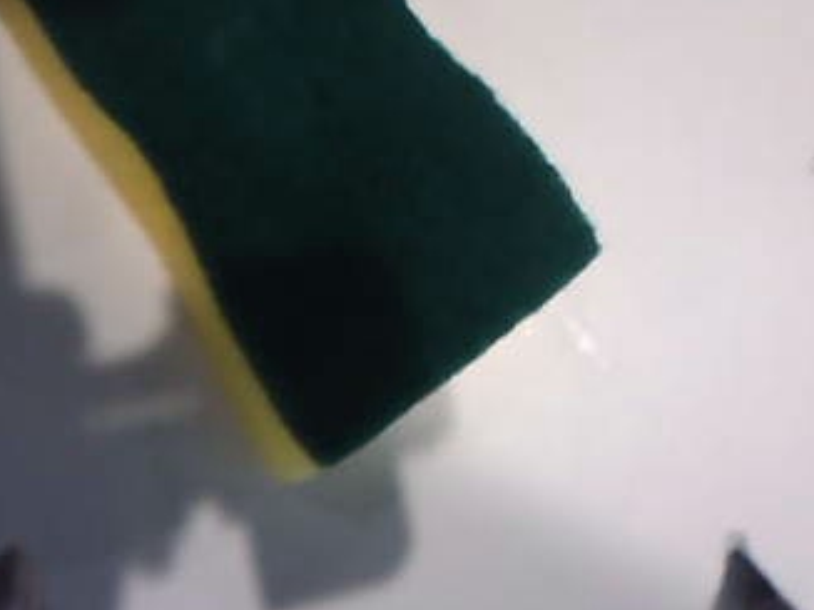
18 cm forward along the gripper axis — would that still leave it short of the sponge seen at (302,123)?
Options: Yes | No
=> No
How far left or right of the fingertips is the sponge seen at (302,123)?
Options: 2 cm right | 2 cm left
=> 2 cm left
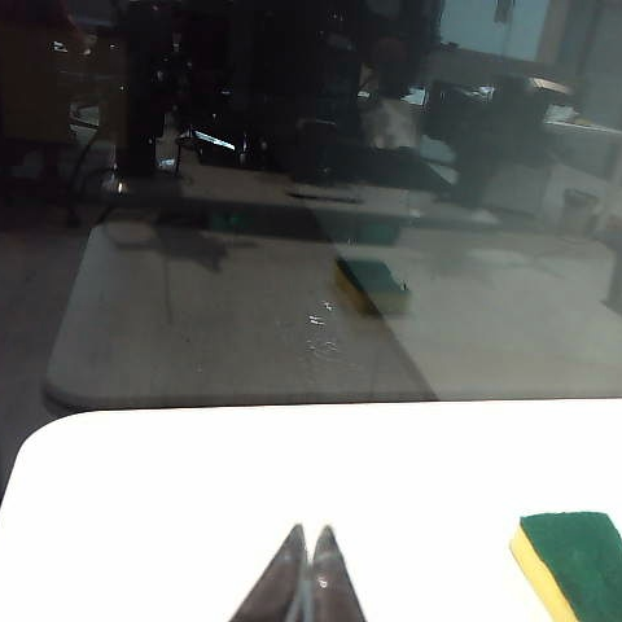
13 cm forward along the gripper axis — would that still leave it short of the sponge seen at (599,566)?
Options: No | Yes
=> Yes
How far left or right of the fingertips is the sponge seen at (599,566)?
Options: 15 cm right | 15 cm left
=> 15 cm right
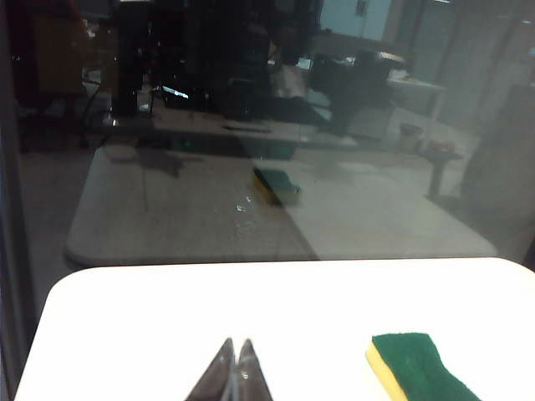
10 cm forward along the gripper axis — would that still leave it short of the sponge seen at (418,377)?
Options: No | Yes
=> Yes
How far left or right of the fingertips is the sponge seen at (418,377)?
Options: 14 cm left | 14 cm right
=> 14 cm right
